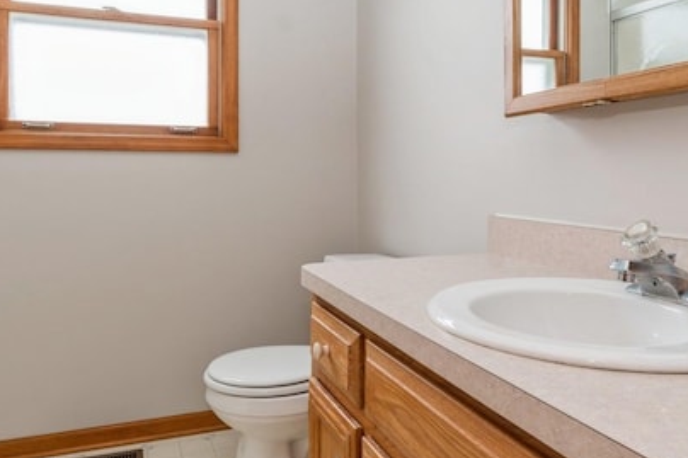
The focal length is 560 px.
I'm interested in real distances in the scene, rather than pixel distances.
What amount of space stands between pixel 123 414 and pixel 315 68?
1.59 m

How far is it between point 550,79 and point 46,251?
1828mm

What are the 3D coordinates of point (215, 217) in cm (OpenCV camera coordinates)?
(-52, -5, 228)

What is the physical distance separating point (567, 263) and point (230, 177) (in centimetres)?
144

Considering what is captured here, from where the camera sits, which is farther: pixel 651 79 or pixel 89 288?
pixel 89 288

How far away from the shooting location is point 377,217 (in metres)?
2.30

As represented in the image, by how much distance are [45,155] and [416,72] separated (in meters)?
1.39

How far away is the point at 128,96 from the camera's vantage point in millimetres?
2186

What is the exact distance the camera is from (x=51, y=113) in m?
2.10

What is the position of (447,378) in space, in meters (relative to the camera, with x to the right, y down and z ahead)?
(0.13, 0.19, 0.73)

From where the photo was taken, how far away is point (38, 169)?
205cm

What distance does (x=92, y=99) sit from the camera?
7.02ft

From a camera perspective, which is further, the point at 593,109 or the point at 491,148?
the point at 491,148

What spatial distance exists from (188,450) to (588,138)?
1804mm

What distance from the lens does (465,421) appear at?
0.71 meters

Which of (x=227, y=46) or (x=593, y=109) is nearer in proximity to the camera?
(x=593, y=109)

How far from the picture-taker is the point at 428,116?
187cm

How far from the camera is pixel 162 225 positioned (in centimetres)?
222

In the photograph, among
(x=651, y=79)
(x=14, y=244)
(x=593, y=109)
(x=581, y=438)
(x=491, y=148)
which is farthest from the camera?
(x=14, y=244)

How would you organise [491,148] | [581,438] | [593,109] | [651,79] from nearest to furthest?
[581,438] → [651,79] → [593,109] → [491,148]

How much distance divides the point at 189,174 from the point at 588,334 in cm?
167

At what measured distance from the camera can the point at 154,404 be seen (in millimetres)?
2271

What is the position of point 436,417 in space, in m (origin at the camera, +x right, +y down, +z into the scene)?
(0.12, 0.25, 0.77)
